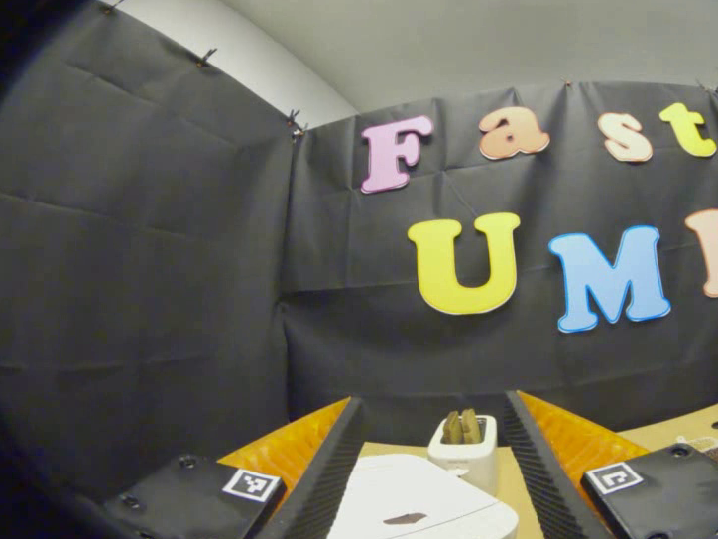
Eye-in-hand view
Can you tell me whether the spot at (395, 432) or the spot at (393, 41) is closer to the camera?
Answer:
The spot at (395, 432)
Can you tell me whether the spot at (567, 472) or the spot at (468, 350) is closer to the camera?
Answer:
The spot at (567, 472)
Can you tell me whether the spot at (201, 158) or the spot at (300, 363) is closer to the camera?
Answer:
The spot at (201, 158)
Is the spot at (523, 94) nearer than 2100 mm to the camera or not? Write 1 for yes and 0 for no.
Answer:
1
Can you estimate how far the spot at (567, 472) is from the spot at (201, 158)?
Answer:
Approx. 1210 mm
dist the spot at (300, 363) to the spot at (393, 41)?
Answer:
Approx. 2713 mm
